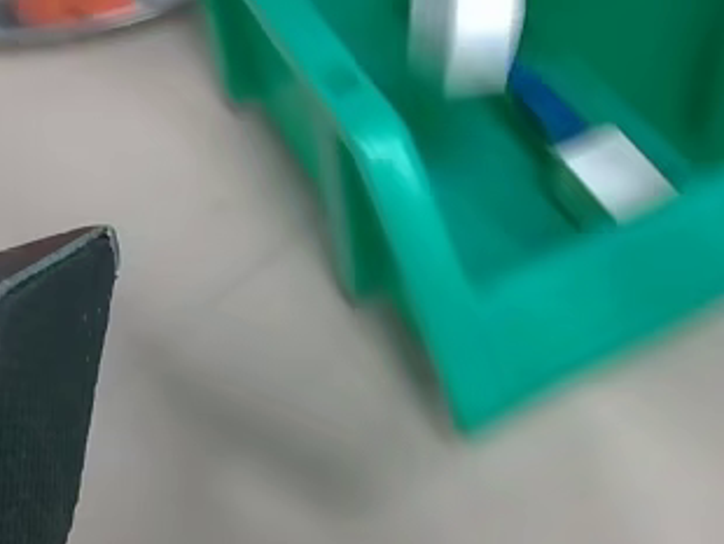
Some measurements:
which of the point at (622, 141) and the bin seen at (405, 218) does the camera see from farther away point at (622, 141)
How far does the camera sit from the point at (255, 386) (millimeters)? Leave out the unit. 229
Report the depth value at the point at (547, 384). In millimeters, please. Leave out the unit. 200
Along the viewing direction, how far away is the point at (12, 323) (millimeters)? Leave out the unit. 75
How far into the scene is the point at (484, 533), counting from the camera (millimeters)? Leave out the unit. 198
What is the distance between the bin seen at (405, 218) and the point at (547, 384), measured point to point (millimeters)? Leave out the unit. 50
In terms of distance from the camera, does the point at (374, 437) exceed the point at (43, 491)? True or false? true
